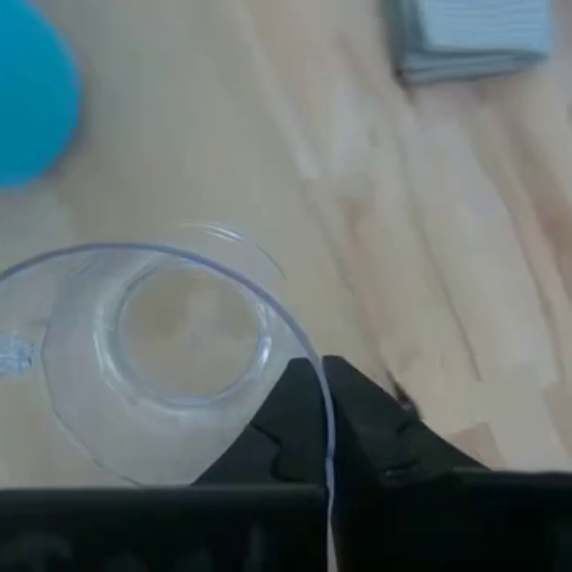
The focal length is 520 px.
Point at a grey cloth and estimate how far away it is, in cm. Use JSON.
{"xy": [463, 38], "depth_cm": 33.3}
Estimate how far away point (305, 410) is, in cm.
8.0
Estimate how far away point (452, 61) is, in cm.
34.7
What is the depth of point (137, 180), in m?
0.387
